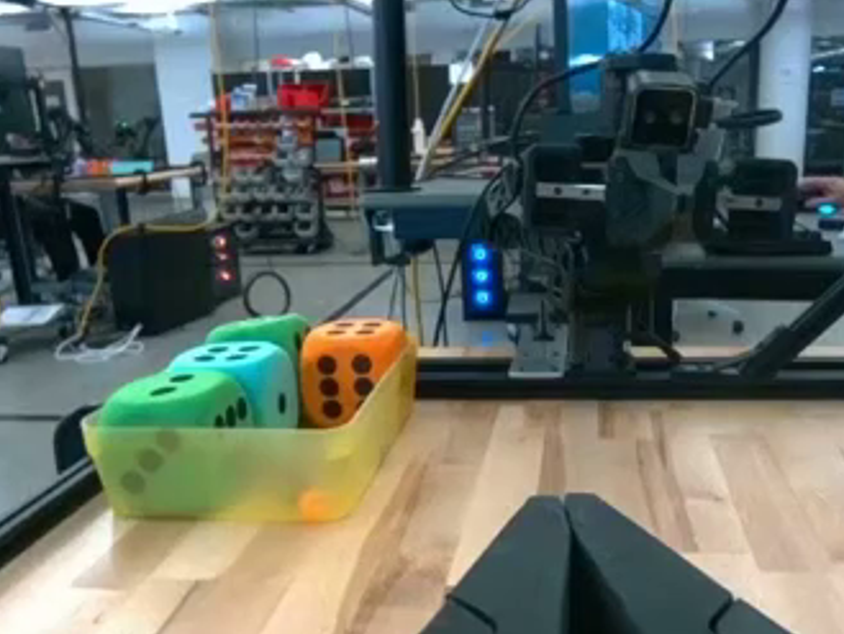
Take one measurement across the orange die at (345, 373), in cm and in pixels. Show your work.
True size ≈ 7.3 cm
Endpoints: (301, 373), (386, 373)
Size in pixels = 386 − 301 = 85 px
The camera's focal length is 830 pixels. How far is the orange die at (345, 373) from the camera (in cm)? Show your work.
Distance from the camera = focal length × true size ÷ size in pixels = 830 × 7.3 ÷ 85 = 71.3 cm
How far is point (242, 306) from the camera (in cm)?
482.9
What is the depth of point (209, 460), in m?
0.533
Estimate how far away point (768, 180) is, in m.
0.608
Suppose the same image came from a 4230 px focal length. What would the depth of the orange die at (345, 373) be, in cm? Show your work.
Distance from the camera = focal length × true size ÷ size in pixels = 4230 × 7.3 ÷ 85 = 363.3 cm
